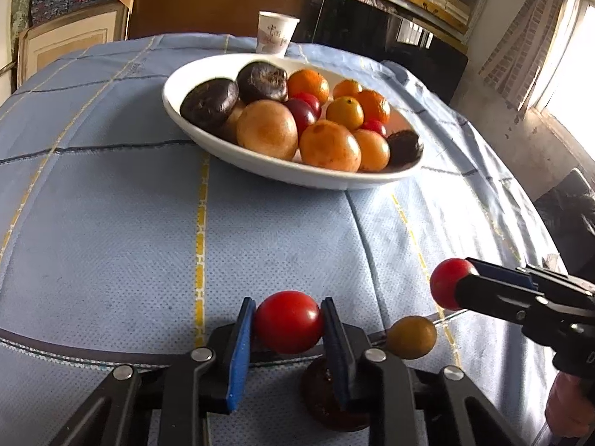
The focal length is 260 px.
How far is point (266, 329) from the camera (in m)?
0.107
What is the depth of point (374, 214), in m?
0.198
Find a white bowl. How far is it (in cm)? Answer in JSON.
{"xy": [200, 71], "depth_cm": 22.9}
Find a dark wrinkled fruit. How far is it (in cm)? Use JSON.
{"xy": [209, 104], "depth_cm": 14.7}
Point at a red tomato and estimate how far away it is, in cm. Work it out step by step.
Location: (287, 321)
Edge pixels: (259, 337), (318, 308)
Span in the image = √((318 - 259)² + (337 - 308)²) = 66 px
Real span ≈ 2.9 cm
Depth = focal length × real span / span in the image = 260 × 2.9 / 66 = 11.4 cm
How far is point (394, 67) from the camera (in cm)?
54.3
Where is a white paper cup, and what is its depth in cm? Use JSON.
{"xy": [275, 29], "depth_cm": 33.8}
